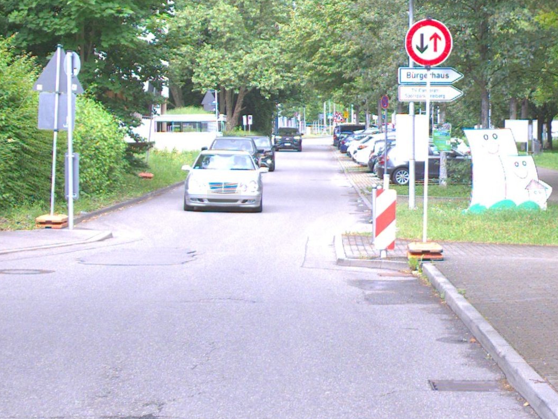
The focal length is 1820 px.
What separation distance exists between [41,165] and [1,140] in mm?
2354

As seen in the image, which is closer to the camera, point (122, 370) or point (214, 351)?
point (122, 370)

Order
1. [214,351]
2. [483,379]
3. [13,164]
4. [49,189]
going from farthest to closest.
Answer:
[49,189], [13,164], [214,351], [483,379]

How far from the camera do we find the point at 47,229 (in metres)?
29.3

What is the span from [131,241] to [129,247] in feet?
4.58

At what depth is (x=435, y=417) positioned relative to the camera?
10.4 metres

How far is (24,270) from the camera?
2174 cm

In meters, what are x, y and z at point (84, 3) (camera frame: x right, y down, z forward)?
(-4.80, -5.04, 45.30)

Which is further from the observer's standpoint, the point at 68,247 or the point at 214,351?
the point at 68,247

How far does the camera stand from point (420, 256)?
24432 mm

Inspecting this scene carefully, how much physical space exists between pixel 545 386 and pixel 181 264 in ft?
42.2

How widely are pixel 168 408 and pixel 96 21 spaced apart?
3509 centimetres

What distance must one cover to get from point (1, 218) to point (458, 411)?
2007 centimetres

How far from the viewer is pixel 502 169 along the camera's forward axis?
119ft

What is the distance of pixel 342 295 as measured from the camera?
1867 centimetres

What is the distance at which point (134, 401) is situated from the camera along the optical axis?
11.1 m

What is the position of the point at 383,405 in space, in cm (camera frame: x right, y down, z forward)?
(62, 116, 1086)

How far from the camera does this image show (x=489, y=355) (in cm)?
1352

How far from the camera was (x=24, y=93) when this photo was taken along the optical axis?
31596 mm

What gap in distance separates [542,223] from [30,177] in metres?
9.18

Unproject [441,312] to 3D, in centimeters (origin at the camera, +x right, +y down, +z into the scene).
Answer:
(152, 96, 1712)

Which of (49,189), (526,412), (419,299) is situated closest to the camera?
(526,412)

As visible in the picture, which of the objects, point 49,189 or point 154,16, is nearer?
point 49,189
